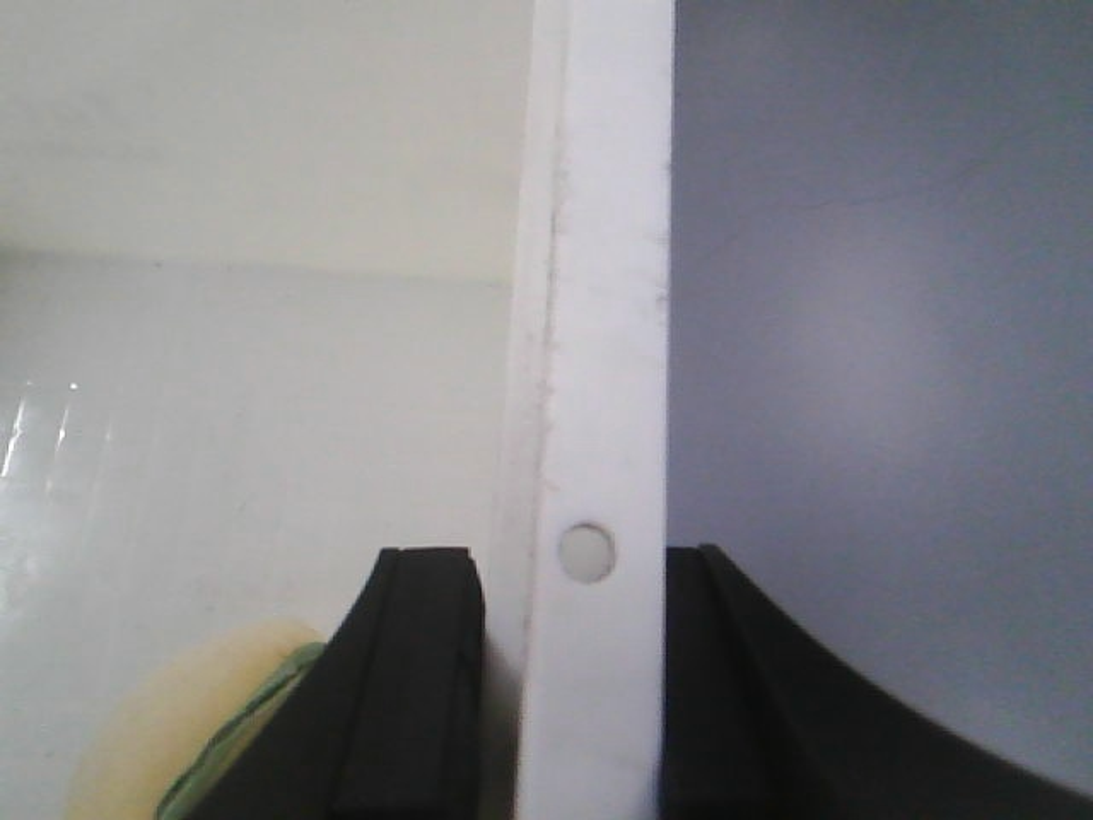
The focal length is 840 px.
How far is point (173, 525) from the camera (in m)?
0.31
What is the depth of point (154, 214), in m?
0.33
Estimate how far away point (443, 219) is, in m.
0.29
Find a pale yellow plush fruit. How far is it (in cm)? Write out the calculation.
Position in the image: (157, 730)
Opposite edges: (144, 682), (206, 740)
Apparent size = sqrt((206 - 144)^2 + (740 - 682)^2) = 85 px
Physical size: about 2.9 cm
Distance from the camera = focal length * physical size / apparent size = 840 * 2.9 / 85 = 28.7 cm
